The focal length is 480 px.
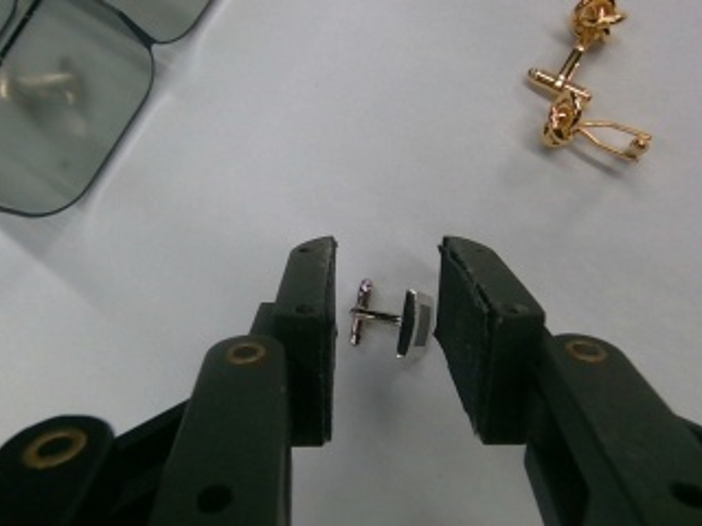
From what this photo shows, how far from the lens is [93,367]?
0.143 m

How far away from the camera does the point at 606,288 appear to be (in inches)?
4.66

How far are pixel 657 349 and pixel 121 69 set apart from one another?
0.172 metres

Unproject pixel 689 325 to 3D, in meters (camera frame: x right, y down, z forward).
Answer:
(0.083, 0.015, 0.114)

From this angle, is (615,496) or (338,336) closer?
(615,496)

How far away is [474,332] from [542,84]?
0.083 metres

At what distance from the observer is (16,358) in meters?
0.148

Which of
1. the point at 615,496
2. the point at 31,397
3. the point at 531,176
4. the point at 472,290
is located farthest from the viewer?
the point at 31,397

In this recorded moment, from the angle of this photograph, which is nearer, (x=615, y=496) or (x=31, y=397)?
(x=615, y=496)

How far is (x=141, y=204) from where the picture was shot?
0.145 metres

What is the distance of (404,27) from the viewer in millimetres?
136

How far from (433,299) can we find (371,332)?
0.73 inches

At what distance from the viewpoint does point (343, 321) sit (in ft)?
0.428

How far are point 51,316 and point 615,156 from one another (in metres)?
0.168

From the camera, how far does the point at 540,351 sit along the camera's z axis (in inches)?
2.78

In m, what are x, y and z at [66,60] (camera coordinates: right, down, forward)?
(-0.091, -0.065, 0.154)

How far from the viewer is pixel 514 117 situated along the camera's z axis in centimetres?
12.8

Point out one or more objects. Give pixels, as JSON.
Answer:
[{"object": "silver cufflink", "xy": [395, 318]}]
